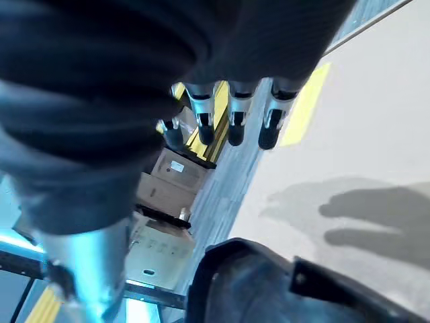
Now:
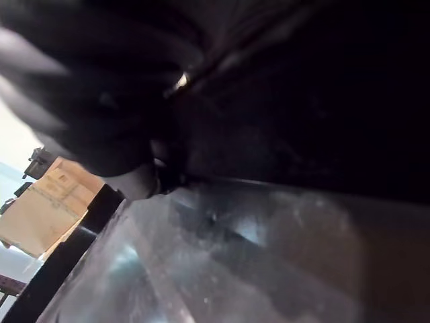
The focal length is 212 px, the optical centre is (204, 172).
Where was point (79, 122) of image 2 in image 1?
moved
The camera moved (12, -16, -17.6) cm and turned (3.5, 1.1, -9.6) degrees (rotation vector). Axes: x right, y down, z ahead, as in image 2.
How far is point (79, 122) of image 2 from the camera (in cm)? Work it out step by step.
Match in image 1: it moved, so can't triangulate
Estimated depth ~ 6.3 cm
